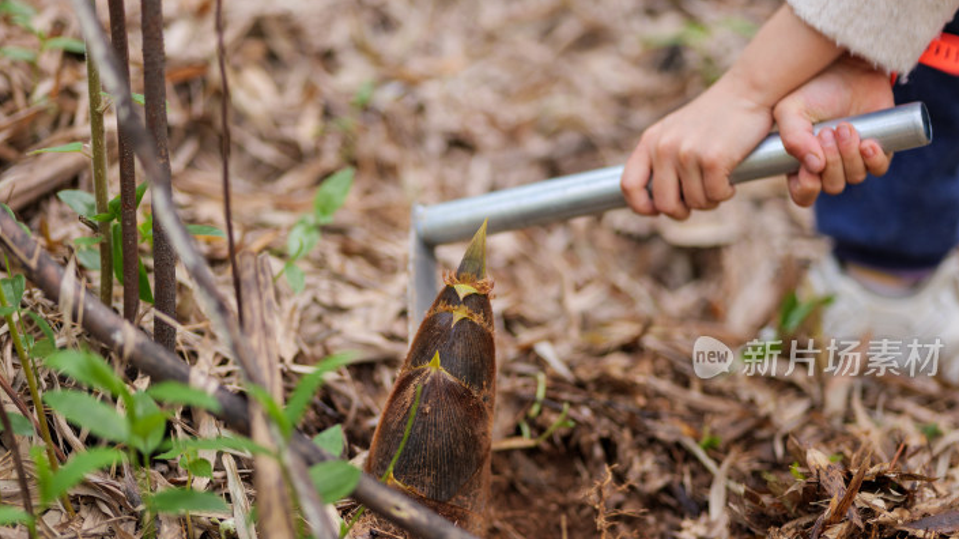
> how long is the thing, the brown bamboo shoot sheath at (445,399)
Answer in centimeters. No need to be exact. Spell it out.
twenty centimetres
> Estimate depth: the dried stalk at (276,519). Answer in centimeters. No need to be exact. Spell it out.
sixty-three centimetres
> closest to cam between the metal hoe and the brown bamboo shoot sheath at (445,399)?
the brown bamboo shoot sheath
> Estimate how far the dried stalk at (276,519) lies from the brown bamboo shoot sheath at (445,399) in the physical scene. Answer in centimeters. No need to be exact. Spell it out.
twenty-one centimetres
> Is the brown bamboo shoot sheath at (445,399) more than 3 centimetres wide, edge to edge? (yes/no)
yes
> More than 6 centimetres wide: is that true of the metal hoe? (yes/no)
no
